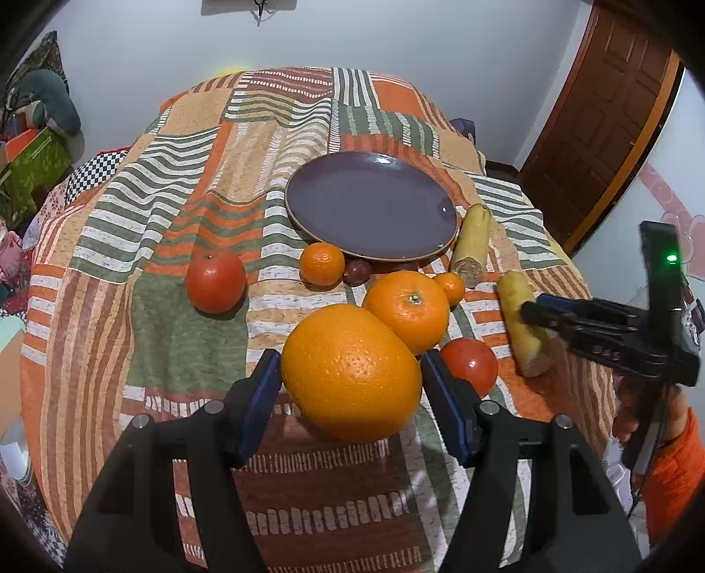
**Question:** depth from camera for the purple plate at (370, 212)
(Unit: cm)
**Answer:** 28.1

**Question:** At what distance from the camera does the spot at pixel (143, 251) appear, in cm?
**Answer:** 18.6

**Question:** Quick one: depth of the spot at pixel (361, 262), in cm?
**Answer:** 22.6

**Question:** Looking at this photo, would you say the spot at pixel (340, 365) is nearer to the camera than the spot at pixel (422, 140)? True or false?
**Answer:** true

